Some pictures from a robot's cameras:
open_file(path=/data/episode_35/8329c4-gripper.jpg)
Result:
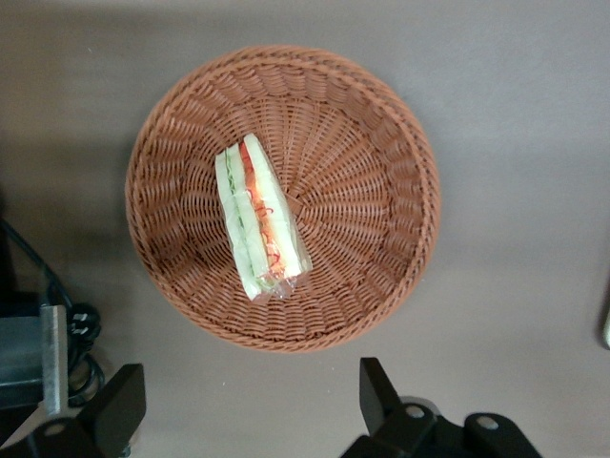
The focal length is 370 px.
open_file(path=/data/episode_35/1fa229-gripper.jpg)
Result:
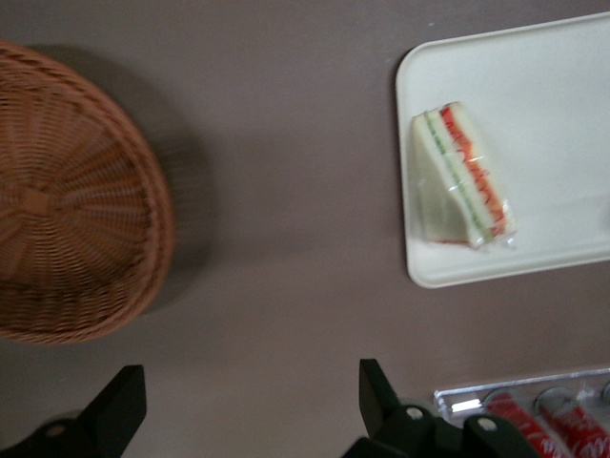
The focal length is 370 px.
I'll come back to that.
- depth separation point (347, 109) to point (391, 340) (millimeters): 103
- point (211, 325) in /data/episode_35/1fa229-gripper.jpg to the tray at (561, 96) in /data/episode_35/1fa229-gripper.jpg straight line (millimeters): 466
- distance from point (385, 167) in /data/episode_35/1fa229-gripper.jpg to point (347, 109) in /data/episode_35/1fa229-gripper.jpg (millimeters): 74
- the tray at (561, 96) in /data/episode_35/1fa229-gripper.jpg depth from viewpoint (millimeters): 378
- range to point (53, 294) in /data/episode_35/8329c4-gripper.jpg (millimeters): 430
